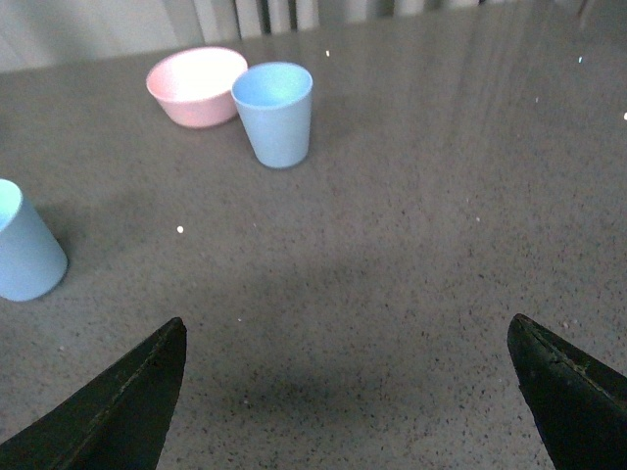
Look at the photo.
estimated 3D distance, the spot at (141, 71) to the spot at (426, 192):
44.7 centimetres.
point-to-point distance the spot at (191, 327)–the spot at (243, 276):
5.8 centimetres.
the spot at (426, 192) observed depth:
37.5 centimetres.
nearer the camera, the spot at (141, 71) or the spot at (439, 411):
The spot at (439, 411).
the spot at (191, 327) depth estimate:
30.1 centimetres.
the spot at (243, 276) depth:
32.8 centimetres.
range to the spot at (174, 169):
41.9 centimetres.
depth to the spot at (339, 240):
34.6 centimetres.
